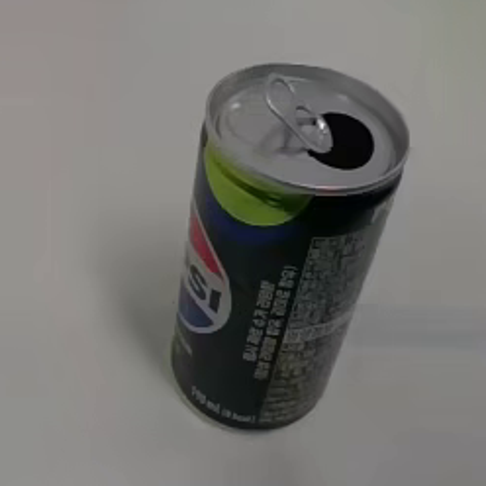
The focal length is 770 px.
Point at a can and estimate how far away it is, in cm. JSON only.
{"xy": [291, 200], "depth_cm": 17.9}
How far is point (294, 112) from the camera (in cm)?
19.9
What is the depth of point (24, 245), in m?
0.285
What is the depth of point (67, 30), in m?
0.406
